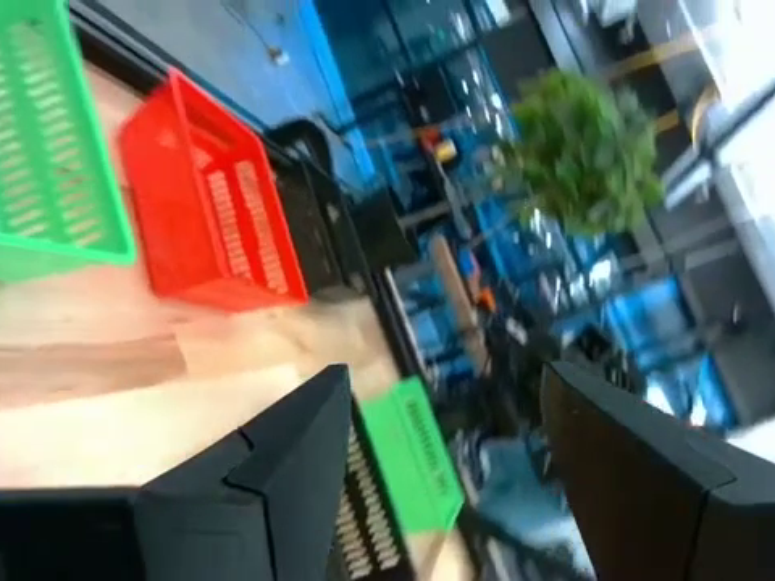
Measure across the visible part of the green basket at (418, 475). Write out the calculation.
Real span ≈ 14.1 cm
Edges: (390, 392), (438, 529)
Apparent span = √((438 - 390)² + (529 - 392)²) = 145 px
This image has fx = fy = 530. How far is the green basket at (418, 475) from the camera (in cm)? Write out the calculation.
Distance from the camera = focal length × real span / apparent span = 530 × 14.1 / 145 = 51.5 cm
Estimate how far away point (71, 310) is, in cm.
26.1
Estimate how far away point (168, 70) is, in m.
0.410
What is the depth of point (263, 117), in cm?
315.0
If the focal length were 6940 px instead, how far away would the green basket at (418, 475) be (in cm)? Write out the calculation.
Distance from the camera = focal length × real span / apparent span = 6940 × 14.1 / 145 = 674.9 cm
